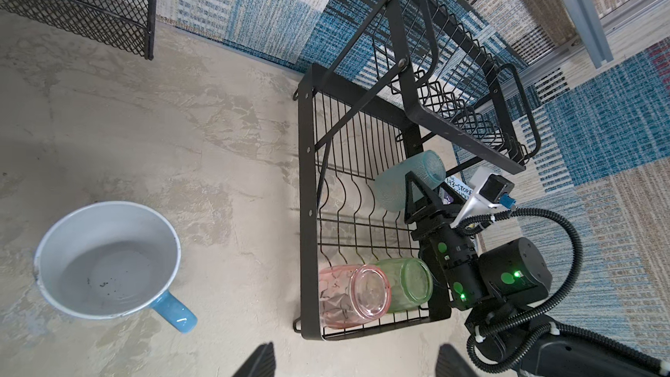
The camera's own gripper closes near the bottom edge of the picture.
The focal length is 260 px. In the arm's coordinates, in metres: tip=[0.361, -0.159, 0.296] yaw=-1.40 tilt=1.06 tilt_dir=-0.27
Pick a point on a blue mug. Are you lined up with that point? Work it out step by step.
Blue mug: at (108, 259)
Where the gripper would land if lowered straight down: (209, 348)
Offset right in the image ≈ -0.113 m
Offset up in the image ≈ 0.077 m
Image right, in the arm's axes = (cos(yaw), sin(yaw)) = (cos(-1.40), sin(-1.40)) = (0.170, -0.985)
Image up, in the arm's axes = (-sin(yaw), cos(yaw)) = (0.985, 0.170)
Move = offset right * image right + offset up * image up = -0.113 * (0.170, -0.985) + 0.077 * (0.985, 0.170) = (0.057, 0.124) m
Target = tip + move = (0.361, -0.159) + (0.057, 0.124) = (0.418, -0.035) m
Length of the move = sqrt(0.057^2 + 0.124^2) = 0.136 m
Lined up (within 0.02 m)? 0.136 >= 0.02, so no
